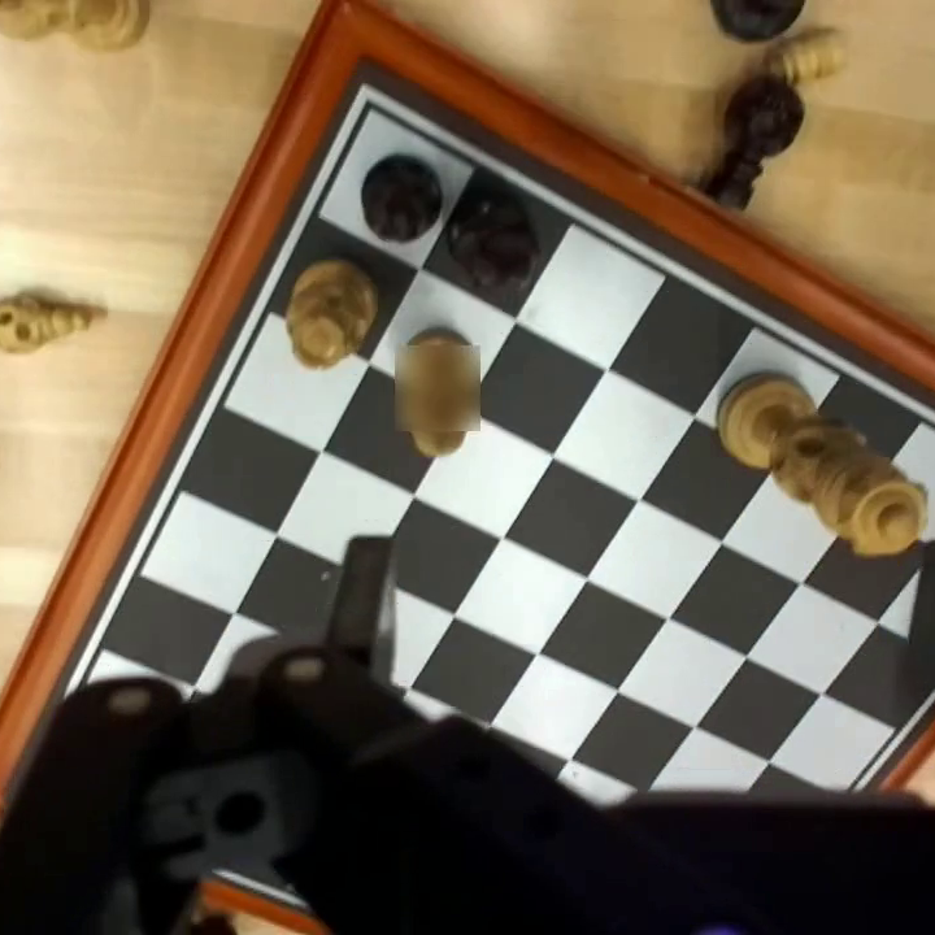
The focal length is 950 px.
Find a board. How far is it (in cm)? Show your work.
Position in the image: (646, 618)
Endpoints: (143, 394), (918, 754)
Size in the image = √((918 - 143)² + (754 - 394)²) = 855 px
True size ≈ 36.0 cm
Distance from the camera = focal length · true size / size in the image = 950 · 36.0 / 855 = 40.0 cm
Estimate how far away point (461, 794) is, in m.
0.086
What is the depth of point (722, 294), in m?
0.348
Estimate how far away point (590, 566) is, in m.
0.382
